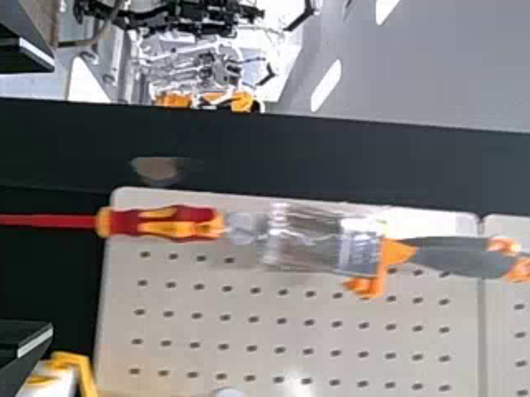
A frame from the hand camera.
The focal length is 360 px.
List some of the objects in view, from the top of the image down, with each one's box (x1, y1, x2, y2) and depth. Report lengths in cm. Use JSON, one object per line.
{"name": "white perforated board", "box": [96, 189, 479, 397], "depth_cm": 36.6}
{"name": "clear plastic package", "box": [229, 203, 386, 276], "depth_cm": 28.7}
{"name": "yellow plastic part", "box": [96, 207, 111, 238], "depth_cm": 29.3}
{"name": "yellow plastic part", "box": [48, 352, 98, 397], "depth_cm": 34.0}

